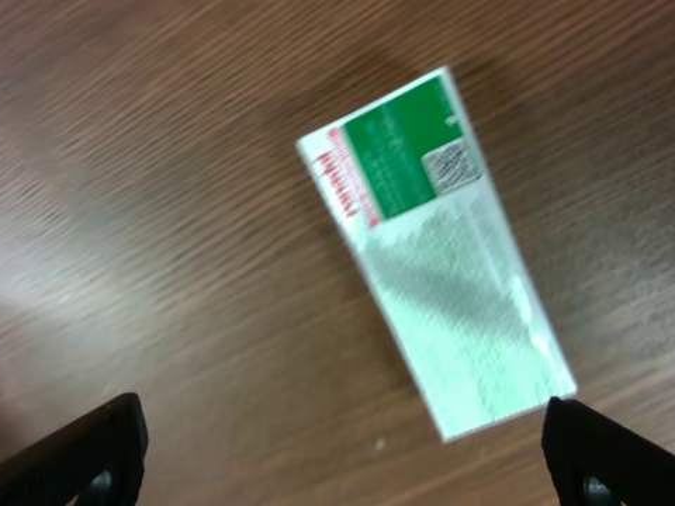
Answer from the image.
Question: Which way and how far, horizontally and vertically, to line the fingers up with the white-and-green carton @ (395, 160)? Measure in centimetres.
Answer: right by 1.2cm, up by 3.7cm

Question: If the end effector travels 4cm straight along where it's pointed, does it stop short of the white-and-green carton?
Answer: yes

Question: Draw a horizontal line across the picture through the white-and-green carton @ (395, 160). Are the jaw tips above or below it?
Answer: below

